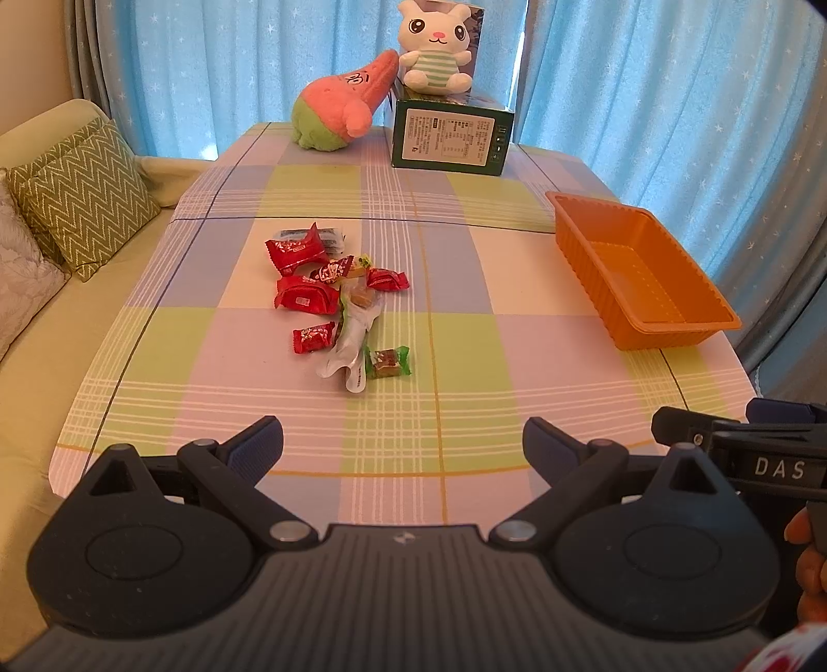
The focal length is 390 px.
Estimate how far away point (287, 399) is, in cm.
31.0
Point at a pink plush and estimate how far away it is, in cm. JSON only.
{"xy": [340, 111], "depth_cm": 59.0}
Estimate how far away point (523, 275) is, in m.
0.461
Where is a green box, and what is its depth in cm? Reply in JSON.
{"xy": [449, 137], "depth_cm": 59.6}
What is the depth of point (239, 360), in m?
0.330
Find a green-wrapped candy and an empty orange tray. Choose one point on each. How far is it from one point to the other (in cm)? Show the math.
Green-wrapped candy: at (388, 362), depth ~ 33.1 cm
Empty orange tray: at (645, 279), depth ~ 49.6 cm
Offset across the image ~ 38.9 cm
Depth offset = 49.6 - 33.1 = 16.5 cm
Total distance = sqrt(offset across the image**2 + depth offset**2) = sqrt(38.9**2 + 16.5**2) = 42.3 cm
